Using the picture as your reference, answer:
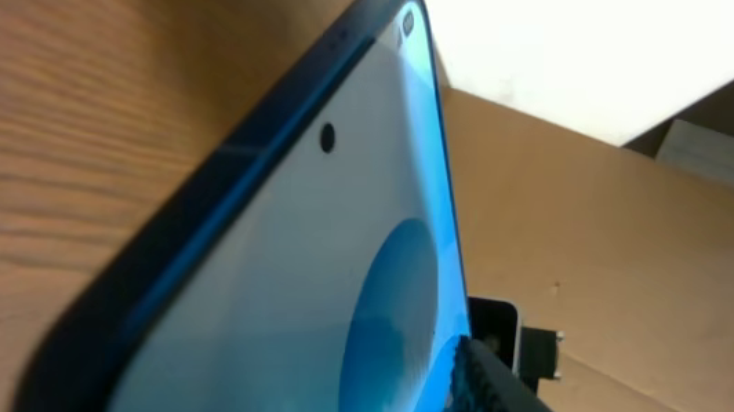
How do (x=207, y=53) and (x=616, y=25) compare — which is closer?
(x=207, y=53)

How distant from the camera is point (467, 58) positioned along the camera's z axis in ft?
2.436

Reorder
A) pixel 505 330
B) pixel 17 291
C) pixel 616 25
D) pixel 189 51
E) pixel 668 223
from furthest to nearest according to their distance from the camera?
pixel 668 223
pixel 616 25
pixel 189 51
pixel 17 291
pixel 505 330

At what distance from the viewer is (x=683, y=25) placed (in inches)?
15.23

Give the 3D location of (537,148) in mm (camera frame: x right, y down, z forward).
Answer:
(347, -118, 908)

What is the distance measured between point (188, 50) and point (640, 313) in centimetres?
89.2

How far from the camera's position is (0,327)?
0.234 metres

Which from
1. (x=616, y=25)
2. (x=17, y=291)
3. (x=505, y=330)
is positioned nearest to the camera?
(x=505, y=330)

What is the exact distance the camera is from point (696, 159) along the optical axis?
2.722ft

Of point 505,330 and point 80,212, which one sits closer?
point 505,330

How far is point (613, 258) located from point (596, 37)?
522mm

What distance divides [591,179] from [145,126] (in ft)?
2.734

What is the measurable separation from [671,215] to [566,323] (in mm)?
280

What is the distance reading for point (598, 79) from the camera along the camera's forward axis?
59.3 cm

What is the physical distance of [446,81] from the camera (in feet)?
3.034

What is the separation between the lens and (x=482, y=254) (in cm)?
93.8

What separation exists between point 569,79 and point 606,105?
0.297 feet

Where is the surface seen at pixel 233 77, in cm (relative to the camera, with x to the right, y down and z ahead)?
(-9.5, -9.2, 31.9)

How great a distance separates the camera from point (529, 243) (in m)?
0.908

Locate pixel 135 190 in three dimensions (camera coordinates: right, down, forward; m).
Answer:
(-0.145, -0.010, 0.280)

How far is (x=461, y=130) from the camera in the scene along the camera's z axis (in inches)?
37.85

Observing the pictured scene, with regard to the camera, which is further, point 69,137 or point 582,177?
point 582,177

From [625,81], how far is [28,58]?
0.606 m
